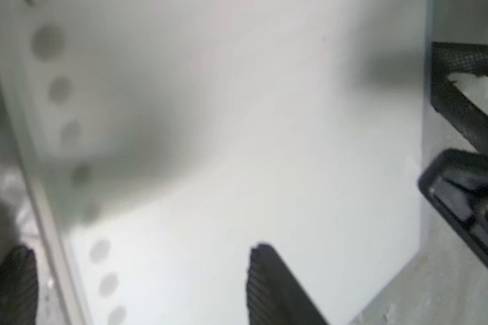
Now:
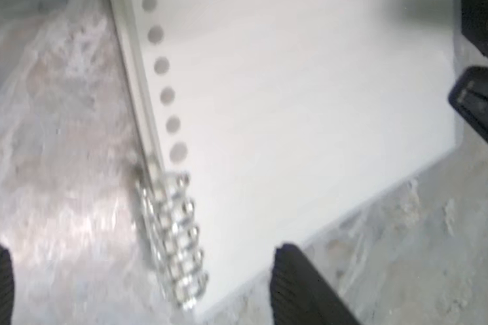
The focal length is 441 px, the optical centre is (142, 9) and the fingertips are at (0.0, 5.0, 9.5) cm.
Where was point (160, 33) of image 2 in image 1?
[96, 211]
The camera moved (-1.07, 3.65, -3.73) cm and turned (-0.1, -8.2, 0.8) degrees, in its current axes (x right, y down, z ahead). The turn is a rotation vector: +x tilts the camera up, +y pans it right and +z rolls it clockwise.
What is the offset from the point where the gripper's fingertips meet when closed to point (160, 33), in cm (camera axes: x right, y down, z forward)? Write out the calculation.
Match in image 1: (96, 211)
Lens distortion: small
Without the rotation = (96, 211) rotated by (0.1, 8.2, -0.8) degrees = (162, 209)
Parallax in y = 209 − 33 = 176 px
Pixels from centre = 209 − 9 = 200 px
Depth = (focal length × move down − pixels from centre × move ahead) ÷ parallax = (441 × 3.65 − 200 × (-3.73)) ÷ 176 = (1609.65 − (-746)) ÷ 176 = 2355.65 ÷ 176 = 13.4 cm
Right of the camera = (x − centre x) × depth ÷ focal length = (160 − 142) × 13.4 ÷ 441 = 0.5 cm
Down from the camera = (y − centre y) × depth ÷ focal length = (33 − 9) × 13.4 ÷ 441 = 0.7 cm
Offset = (right, down, depth) − fingertips = (0.5, 0.7, 13.4) − (0.0, 5.0, 9.5) = (0.5, -4.3, 3.9) cm
Is that point where the fingertips would close? no
